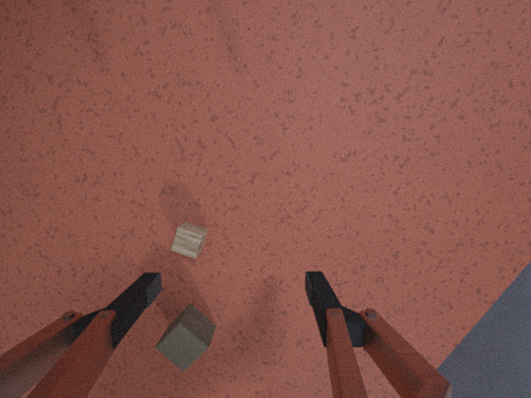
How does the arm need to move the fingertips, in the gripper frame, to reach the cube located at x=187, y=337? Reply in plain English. Looks like 4 centimetres to the left, 7 centimetres down and 4 centimetres forward.
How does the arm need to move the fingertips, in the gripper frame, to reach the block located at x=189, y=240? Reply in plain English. Looks like 4 centimetres to the left, 1 centimetre up and 6 centimetres forward.
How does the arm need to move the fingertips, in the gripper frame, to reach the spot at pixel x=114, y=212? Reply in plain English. Looks like 11 centimetres to the left, 2 centimetres up and 8 centimetres forward.
